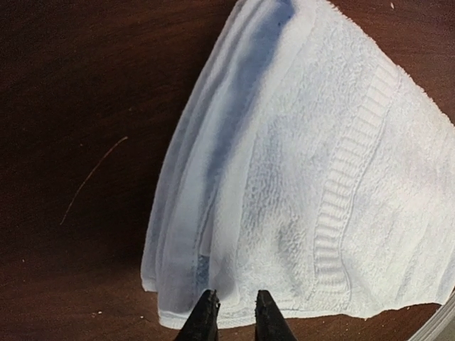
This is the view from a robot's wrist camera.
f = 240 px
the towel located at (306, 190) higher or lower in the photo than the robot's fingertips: higher
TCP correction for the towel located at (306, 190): right by 34 mm; up by 35 mm
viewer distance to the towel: 113 mm
